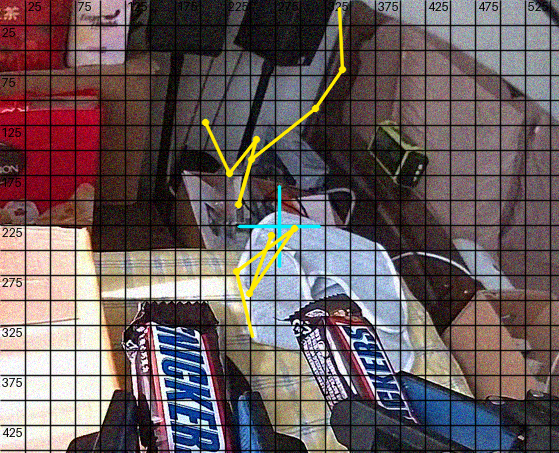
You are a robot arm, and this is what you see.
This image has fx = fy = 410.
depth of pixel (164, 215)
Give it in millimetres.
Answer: 903 millimeters, roughly.
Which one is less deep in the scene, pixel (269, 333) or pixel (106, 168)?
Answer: I'd say pixel (269, 333).
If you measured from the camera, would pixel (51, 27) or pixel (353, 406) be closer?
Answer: Pixel (353, 406), I think.
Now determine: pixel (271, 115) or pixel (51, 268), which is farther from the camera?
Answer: That would be pixel (271, 115).
